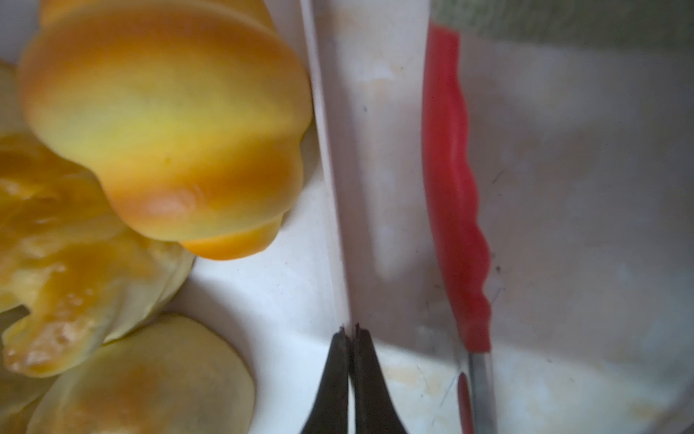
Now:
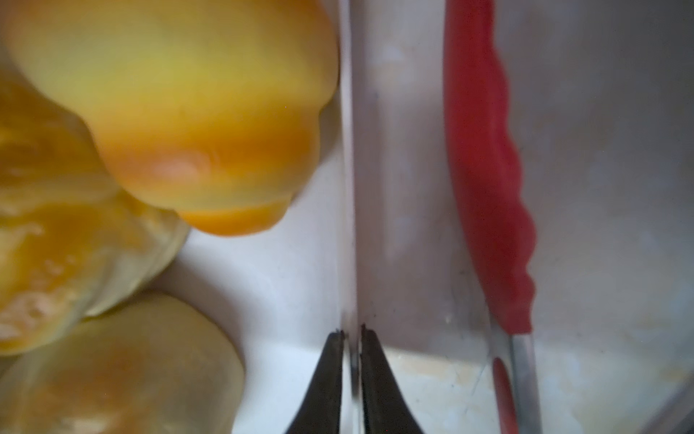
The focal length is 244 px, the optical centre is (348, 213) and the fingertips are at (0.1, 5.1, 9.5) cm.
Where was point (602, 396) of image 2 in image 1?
[570, 424]
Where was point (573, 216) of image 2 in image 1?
[548, 241]
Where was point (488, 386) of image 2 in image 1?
[455, 401]
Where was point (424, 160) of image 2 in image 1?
[407, 174]
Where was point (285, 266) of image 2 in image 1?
[280, 281]
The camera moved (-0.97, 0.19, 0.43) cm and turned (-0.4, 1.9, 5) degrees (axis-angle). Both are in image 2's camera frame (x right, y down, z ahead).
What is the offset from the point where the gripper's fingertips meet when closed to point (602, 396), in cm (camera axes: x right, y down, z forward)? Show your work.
In image 1: (570, 424)
Lens distortion: small
Without the rotation = (570, 424) rotated by (0.4, -1.9, -5) degrees = (571, 396)
Shift in x = 571 - 602 = -31 px
Pixels from centre = 571 - 348 = 223 px
Depth = (focal length * move right - pixels from centre * move ahead) / shift = (244 * (-0.97) - 223 * 0.43) / (-31) = (-236.68 - 95.89) / (-31) = -332.57 / (-31) = 10.7 cm
Right of the camera: about 11.2 cm
Down from the camera: about 7.6 cm
Offset = (right, down, depth) - fingertips = (11.2, 7.6, 10.7) - (0.1, 5.1, 9.5) = (11.1, 2.5, 1.2) cm
Would closing now pinch that exact spot? no
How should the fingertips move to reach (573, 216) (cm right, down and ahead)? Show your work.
In image 1: (548, 241)
Lens distortion: small
Without the rotation = (548, 241) rotated by (0.4, -1.9, -5) degrees = (536, 222)
Shift in x = 536 - 573 = -37 px
Pixels from centre = 536 - 348 = 188 px
Depth = (focal length * move right - pixels from centre * move ahead) / shift = (244 * (-0.97) - 188 * 0.43) / (-37) = (-236.68 - 80.84) / (-37) = -317.52 / (-37) = 8.6 cm
Right of the camera = (x - centre x) * depth / focal length = (573 - 348) * 8.6 / 244 = 7.9 cm
Down from the camera = (y - centre y) * depth / focal length = (216 - 213) * 8.6 / 244 = 0.1 cm
Offset = (right, down, depth) - fingertips = (7.9, 0.1, 8.6) - (0.1, 5.1, 9.5) = (7.8, -5.0, -0.9) cm
Would closing now pinch that exact spot? no
